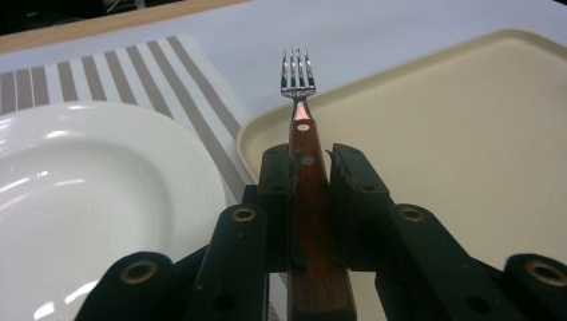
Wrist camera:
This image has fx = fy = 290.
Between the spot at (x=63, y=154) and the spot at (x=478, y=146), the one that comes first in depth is the spot at (x=63, y=154).
